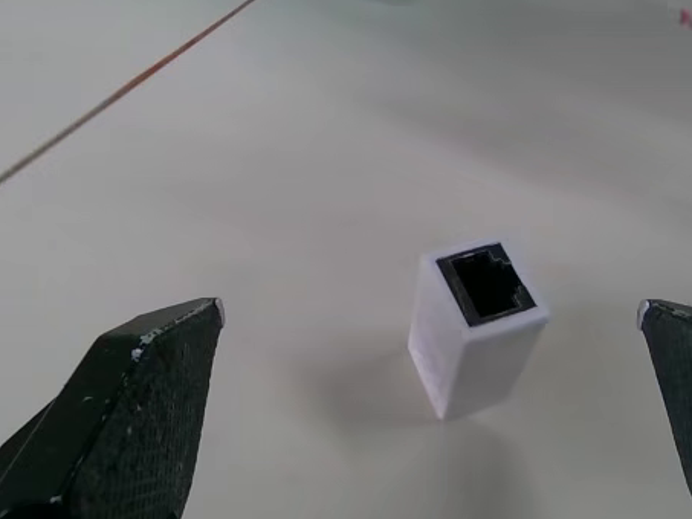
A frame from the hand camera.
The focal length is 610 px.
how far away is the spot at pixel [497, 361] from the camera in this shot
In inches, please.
approximately 4.3 in

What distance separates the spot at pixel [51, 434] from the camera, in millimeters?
approximately 62 mm

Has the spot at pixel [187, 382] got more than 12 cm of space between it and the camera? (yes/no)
no

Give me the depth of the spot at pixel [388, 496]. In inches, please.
approximately 4.6 in

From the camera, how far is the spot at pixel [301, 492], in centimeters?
approximately 11.7 cm

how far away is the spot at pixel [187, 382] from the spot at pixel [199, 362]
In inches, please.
approximately 0.3 in

